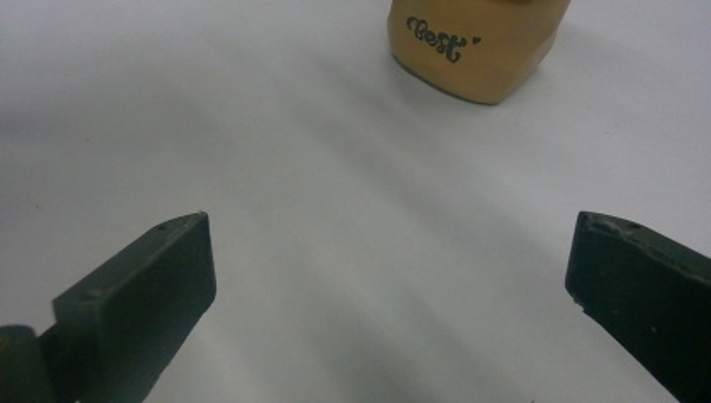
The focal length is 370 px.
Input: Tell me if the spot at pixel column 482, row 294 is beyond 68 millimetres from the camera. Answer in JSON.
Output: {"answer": true}
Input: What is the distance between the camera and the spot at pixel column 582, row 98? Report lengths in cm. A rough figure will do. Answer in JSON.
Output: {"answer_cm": 19}
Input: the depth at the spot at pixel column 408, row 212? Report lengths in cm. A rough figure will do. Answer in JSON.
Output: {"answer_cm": 16}
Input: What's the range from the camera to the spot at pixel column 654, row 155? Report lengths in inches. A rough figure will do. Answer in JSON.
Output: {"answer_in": 7}
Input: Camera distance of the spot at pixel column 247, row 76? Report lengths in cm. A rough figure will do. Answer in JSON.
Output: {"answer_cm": 21}
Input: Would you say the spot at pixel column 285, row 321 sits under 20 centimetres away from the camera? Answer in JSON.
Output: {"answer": true}
